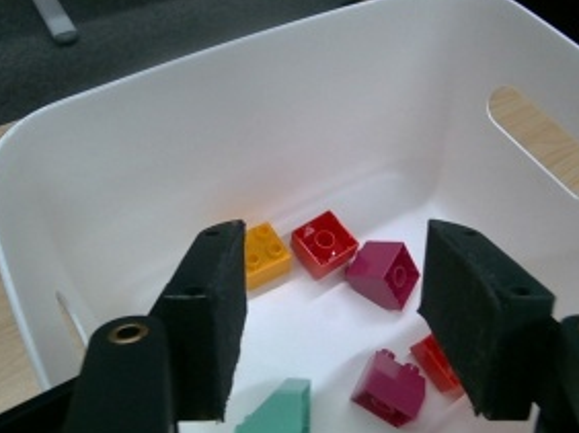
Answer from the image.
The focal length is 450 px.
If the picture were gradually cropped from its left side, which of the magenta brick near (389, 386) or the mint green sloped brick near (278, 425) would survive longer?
the magenta brick
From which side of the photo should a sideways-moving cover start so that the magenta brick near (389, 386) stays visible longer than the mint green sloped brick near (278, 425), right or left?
left
